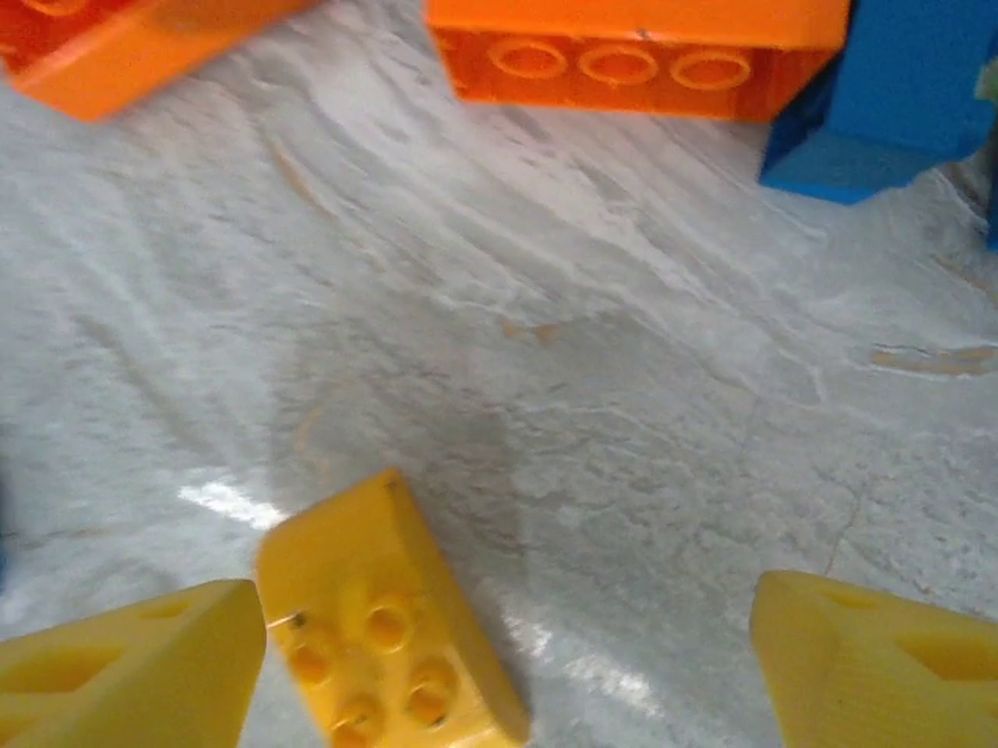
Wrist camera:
Say the blue brick at (913, 94) is blown rightward. Does it drift toward the middle or the edge of the image?
The edge
Sweeping your gaze from the left side of the picture, which of the yellow brick at (382, 624) or the blue brick at (913, 94) would you notice earlier?
The yellow brick
